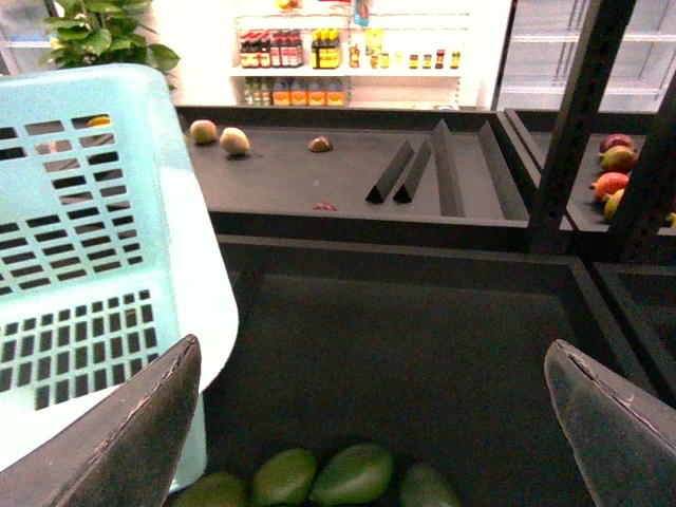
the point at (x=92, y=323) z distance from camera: 36.4 centimeters
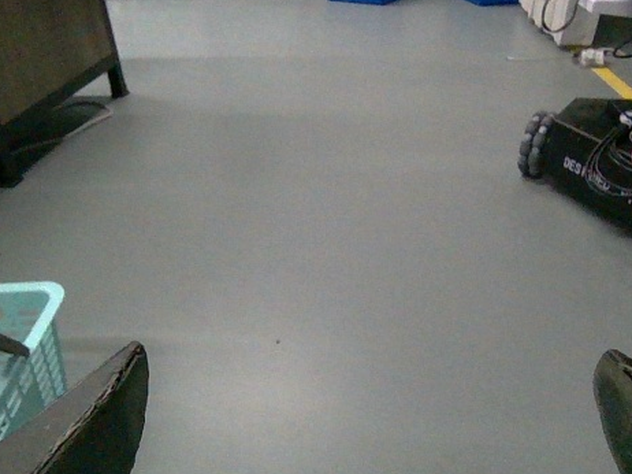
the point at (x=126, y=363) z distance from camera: 9.0 centimeters
